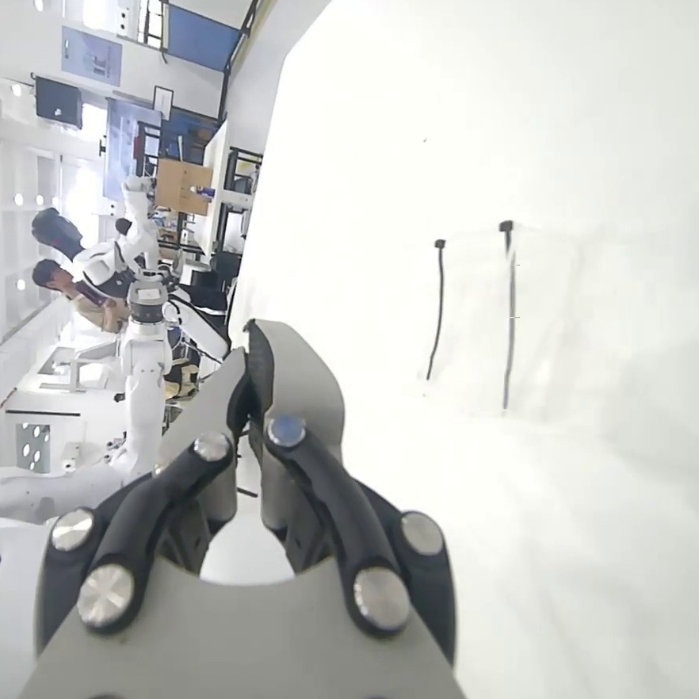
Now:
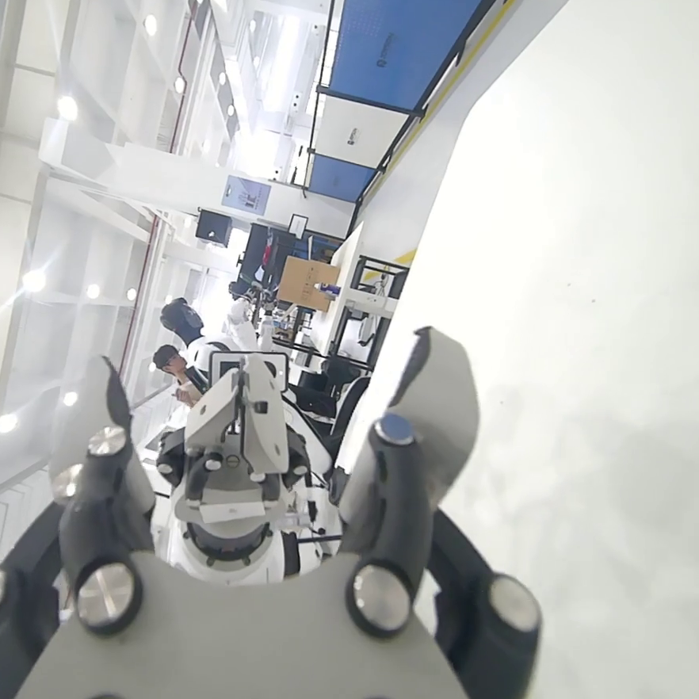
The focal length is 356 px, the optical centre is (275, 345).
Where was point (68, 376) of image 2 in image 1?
out of view
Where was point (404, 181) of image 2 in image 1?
[272, 47]
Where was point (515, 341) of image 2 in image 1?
[299, 253]
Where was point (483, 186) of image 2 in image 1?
[293, 142]
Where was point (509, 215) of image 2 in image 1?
[301, 173]
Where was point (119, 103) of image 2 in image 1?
out of view
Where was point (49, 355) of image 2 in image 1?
out of view
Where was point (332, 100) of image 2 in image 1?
out of view
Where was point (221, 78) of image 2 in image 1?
out of view
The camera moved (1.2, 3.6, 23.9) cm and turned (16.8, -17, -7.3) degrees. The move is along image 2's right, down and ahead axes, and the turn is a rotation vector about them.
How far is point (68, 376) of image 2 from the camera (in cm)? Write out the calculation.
Match in image 1: out of view, so can't triangulate
Depth ≈ 420.1 cm
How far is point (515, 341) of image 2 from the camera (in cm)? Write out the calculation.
Match in image 1: (299, 253)
Lens distortion: small
Corrected for the turn = (299, 253) rotated by (-16.8, 17, 7.3) degrees = (414, 368)
Shift in x = 414 - 515 = -101 px
Pixels from centre = 414 - 275 = 139 px
Depth = (focal length × move right - pixels from centre × move ahead) / shift = (356 × 1.2 - 139 × 23.9) / (-101) = (427.2 - 3322.1) / (-101) = -2894.9 / (-101) = 28.7 cm
